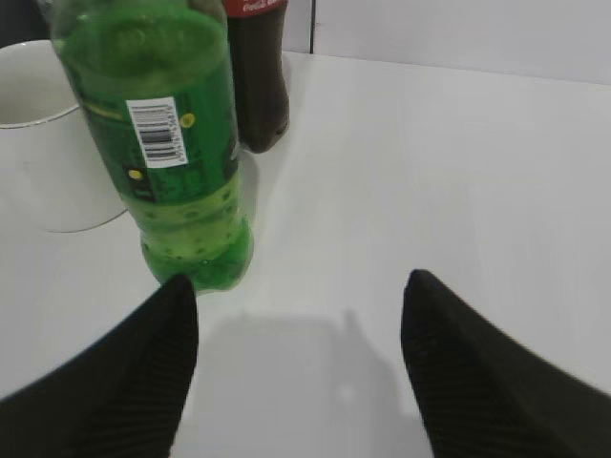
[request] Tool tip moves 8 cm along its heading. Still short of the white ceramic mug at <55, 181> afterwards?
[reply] yes
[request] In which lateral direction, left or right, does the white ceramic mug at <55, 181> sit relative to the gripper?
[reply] left
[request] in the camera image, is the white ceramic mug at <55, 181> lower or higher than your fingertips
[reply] higher
